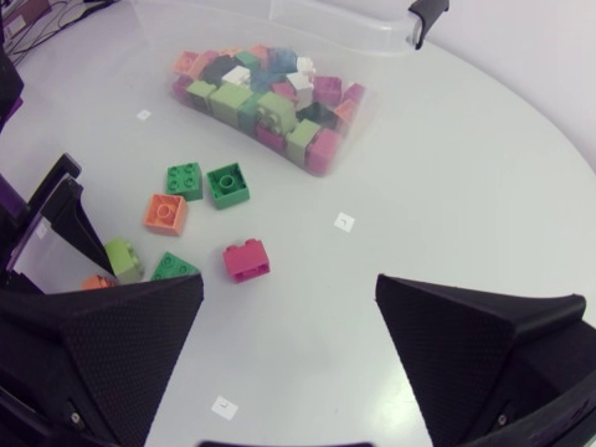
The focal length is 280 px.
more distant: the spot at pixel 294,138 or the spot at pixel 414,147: the spot at pixel 414,147
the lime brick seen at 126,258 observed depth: 20 centimetres
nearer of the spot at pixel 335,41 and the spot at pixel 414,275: the spot at pixel 335,41
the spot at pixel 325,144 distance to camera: 23 centimetres
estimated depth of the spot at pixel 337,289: 23 centimetres
